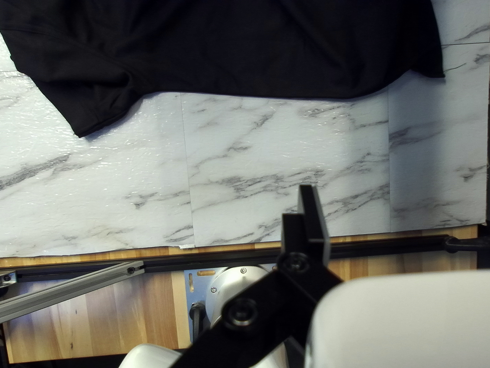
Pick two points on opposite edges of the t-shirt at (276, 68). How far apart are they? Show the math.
Actual size ≈ 60.3 cm
Opposite edges: (16, 68), (442, 68)
Size in the image = 442 - 16 = 426 px
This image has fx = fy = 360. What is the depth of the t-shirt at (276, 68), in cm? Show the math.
Depth = focal length * actual size / size in the image = 360 * 60.3 / 426 = 51.0 cm
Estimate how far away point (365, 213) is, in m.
0.564
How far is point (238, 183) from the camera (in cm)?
54.7
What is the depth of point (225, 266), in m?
0.556
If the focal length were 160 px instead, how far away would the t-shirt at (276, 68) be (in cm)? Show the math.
Depth = focal length * actual size / size in the image = 160 * 60.3 / 426 = 22.6 cm
